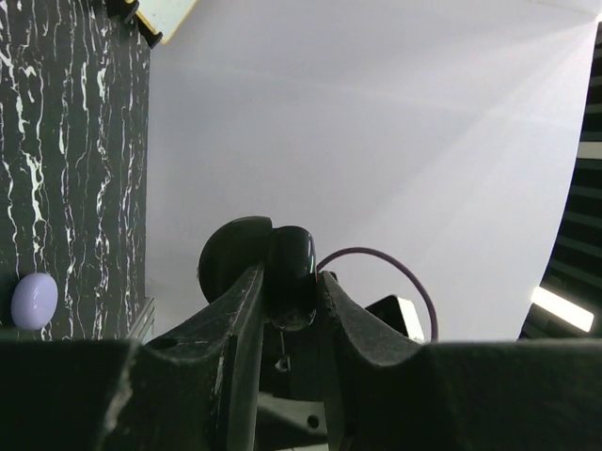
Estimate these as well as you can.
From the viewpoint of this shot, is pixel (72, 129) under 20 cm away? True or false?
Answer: false
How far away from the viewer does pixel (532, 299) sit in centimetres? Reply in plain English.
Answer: Approximately 92.1 cm.
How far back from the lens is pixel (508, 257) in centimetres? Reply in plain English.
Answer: I'd say 88.8 cm.
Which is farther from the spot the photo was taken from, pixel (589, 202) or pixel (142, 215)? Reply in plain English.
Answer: Pixel (589, 202), it's more distant.
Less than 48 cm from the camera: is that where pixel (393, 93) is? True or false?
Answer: false
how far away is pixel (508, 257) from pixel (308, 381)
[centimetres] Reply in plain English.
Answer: Best guess: 80.1 cm.
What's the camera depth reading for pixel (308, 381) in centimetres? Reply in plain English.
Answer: Estimated at 27.1 cm.
